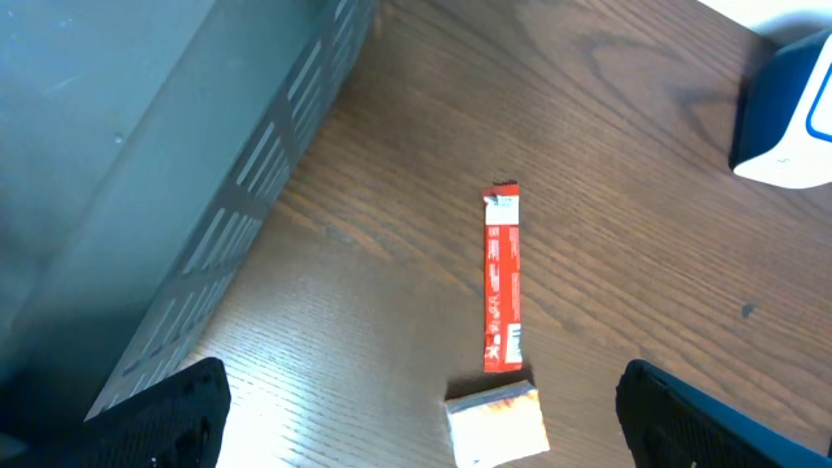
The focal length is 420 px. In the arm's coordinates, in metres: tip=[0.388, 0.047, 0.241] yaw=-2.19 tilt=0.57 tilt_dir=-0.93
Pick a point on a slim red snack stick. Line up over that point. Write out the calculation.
Slim red snack stick: pixel (501, 195)
Spot straight below the gripper: (356, 300)
Offset right in the image ~ 0.119 m
Offset up in the image ~ 0.090 m
Image right, in the arm's axes = (cos(yaw), sin(yaw)) = (cos(-2.19), sin(-2.19)) = (-0.580, -0.814)
Image up, in the arm's axes = (-sin(yaw), cos(yaw)) = (0.814, -0.580)
Move = offset right * image right + offset up * image up = 0.119 * (-0.580, -0.814) + 0.090 * (0.814, -0.580) = (0.004, -0.149) m
Target = tip + move = (0.388, 0.047) + (0.004, -0.149) = (0.392, -0.102) m
Length of the move = sqrt(0.004**2 + (-0.149)**2) = 0.149 m
Lined up to begin with (within 0.02 m)? 0.149 >= 0.02, so no
